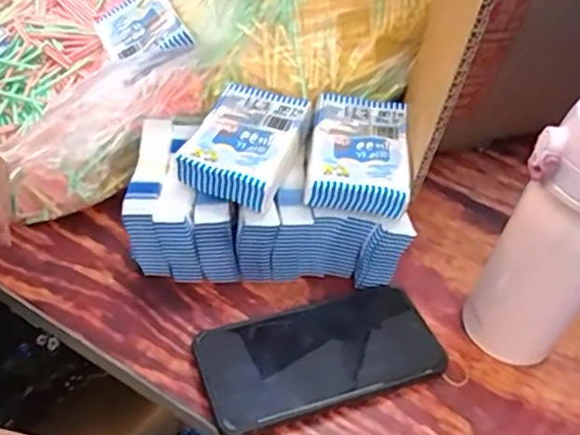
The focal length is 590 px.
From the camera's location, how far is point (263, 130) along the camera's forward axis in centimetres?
43.9

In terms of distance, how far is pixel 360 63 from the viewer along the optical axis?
0.483m

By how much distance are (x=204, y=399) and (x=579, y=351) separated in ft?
0.903

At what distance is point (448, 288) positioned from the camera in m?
0.474

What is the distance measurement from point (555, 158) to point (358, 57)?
20.3 centimetres

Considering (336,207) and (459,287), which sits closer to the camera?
(336,207)

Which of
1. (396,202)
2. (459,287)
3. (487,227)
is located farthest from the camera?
(487,227)

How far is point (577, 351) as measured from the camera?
0.443m

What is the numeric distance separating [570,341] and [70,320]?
0.366 meters

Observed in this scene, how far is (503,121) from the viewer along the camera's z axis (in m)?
0.583

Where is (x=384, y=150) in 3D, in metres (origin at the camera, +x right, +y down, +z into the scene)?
(0.068, -0.048, 0.431)

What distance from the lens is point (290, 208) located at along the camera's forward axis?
418mm

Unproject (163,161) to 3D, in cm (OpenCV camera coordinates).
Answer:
(-9.5, -4.2, 44.4)

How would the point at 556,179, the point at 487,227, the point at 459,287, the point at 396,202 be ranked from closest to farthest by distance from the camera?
the point at 556,179 → the point at 396,202 → the point at 459,287 → the point at 487,227

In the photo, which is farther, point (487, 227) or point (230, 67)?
point (487, 227)

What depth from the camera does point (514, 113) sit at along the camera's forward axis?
0.576m

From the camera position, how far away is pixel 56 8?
24.18 inches

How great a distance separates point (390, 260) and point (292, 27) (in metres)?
0.205

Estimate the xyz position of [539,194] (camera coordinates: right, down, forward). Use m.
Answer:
(0.144, -0.014, 0.351)

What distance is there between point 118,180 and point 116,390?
0.815ft

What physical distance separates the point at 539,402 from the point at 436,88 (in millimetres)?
231

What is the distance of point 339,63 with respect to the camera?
0.483 m

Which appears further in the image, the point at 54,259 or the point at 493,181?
the point at 493,181
